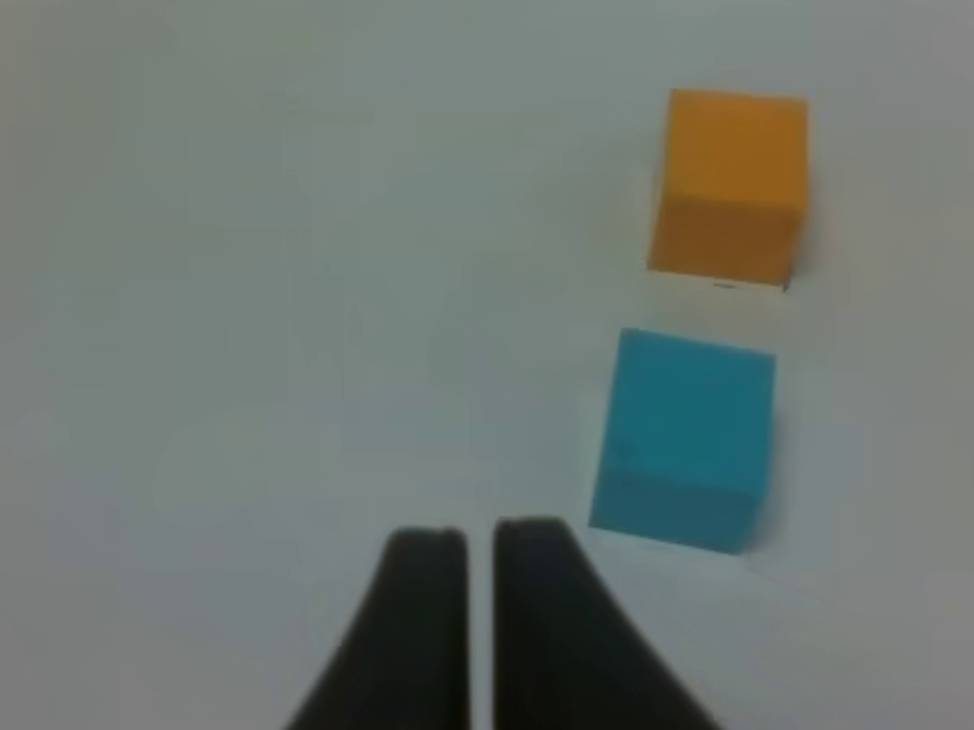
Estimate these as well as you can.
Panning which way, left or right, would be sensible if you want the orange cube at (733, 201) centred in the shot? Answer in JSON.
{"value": "right"}
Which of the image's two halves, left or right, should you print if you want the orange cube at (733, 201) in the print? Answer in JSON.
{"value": "right"}
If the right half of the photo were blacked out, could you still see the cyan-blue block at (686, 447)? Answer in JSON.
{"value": "no"}
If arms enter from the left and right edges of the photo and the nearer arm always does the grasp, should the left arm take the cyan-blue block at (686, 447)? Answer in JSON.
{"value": "no"}
